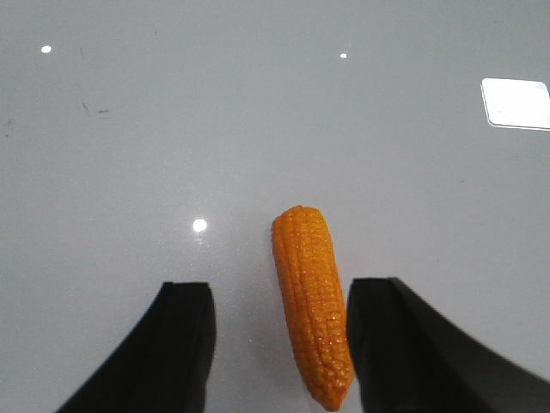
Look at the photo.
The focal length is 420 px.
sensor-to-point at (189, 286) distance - 10.6 centimeters
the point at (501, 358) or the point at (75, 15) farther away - the point at (75, 15)
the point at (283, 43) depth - 49.5 centimeters
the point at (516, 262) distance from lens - 33.2 centimeters
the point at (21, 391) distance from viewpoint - 28.5 centimeters
